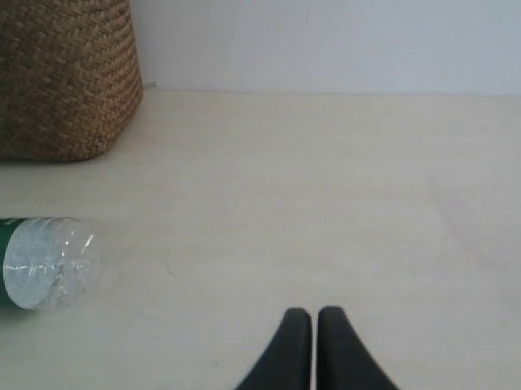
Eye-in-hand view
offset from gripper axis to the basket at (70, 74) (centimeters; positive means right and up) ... -22.2, 2.9
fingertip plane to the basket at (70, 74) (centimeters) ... 37.1
